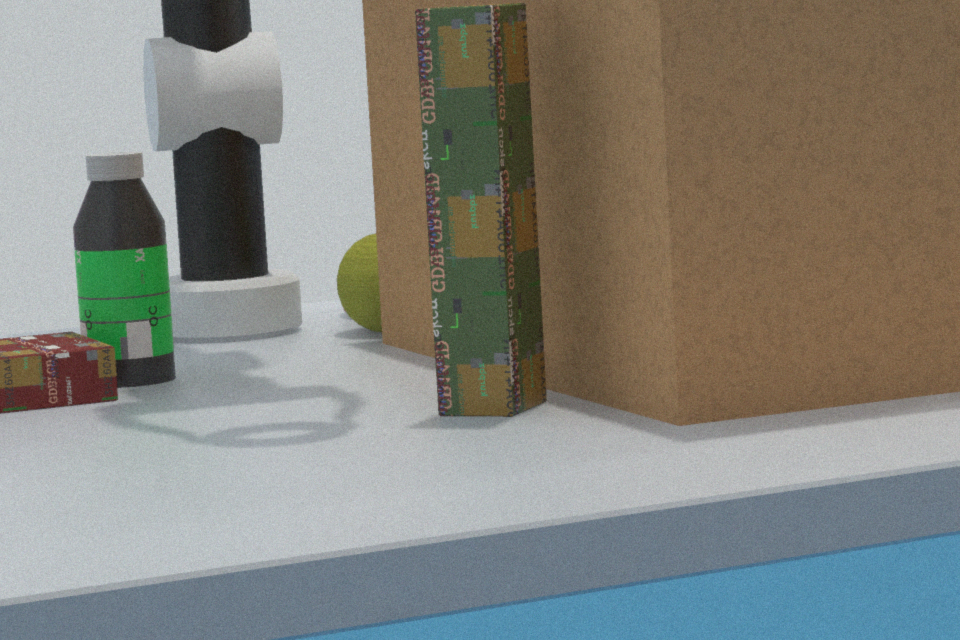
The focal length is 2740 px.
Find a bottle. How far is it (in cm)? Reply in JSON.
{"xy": [124, 270], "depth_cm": 143.6}
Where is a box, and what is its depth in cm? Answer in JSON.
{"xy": [481, 209], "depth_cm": 126.1}
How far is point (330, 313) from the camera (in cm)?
173.3
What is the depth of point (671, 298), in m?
1.211
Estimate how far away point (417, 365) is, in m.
1.465
